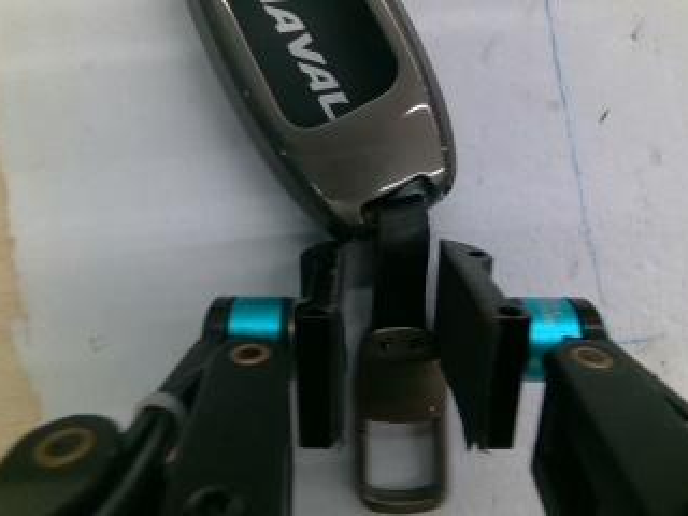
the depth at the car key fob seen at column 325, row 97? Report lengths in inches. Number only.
3.8
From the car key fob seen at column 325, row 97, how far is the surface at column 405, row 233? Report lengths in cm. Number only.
3.4
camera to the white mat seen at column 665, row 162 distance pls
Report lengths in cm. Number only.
11.2
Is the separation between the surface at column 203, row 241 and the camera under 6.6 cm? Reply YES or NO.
NO.
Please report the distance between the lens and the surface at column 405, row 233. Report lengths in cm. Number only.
8.6
